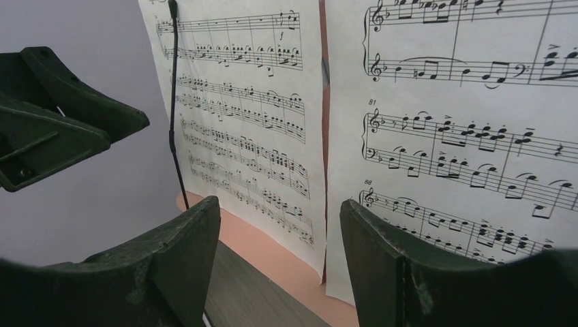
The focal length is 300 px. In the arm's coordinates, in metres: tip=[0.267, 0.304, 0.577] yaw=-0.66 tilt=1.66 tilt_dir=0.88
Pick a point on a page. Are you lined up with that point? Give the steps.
Page: pixel (247, 122)
Spot straight below the gripper: (319, 279)
Gap right in the image ≈ -0.026 m
Gap up in the image ≈ 0.086 m
Image right, in the arm's axes = (cos(yaw), sin(yaw)) = (cos(-0.66), sin(-0.66)) = (0.790, -0.613)
Image up, in the arm's axes = (-sin(yaw), cos(yaw)) = (0.613, 0.790)
Move = gap right * image right + gap up * image up = -0.026 * (0.790, -0.613) + 0.086 * (0.613, 0.790) = (0.032, 0.084) m
Target = tip + move = (0.267, 0.304) + (0.032, 0.084) = (0.299, 0.388) m
Distance to move = sqrt(0.032^2 + 0.084^2) = 0.090 m
Lined up (within 0.02 m)? 0.090 >= 0.02, so no
